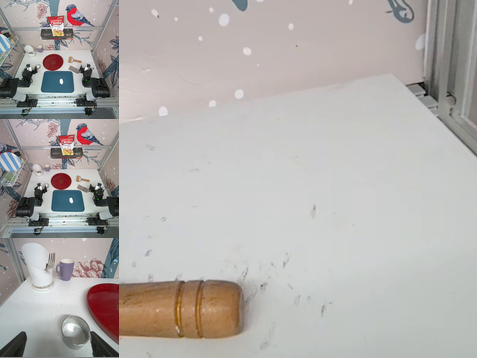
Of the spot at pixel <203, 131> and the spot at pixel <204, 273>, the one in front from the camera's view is the spot at pixel <204, 273>.
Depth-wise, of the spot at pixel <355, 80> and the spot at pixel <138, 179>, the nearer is the spot at pixel <138, 179>.
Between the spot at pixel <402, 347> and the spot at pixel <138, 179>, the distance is 25.0 cm.
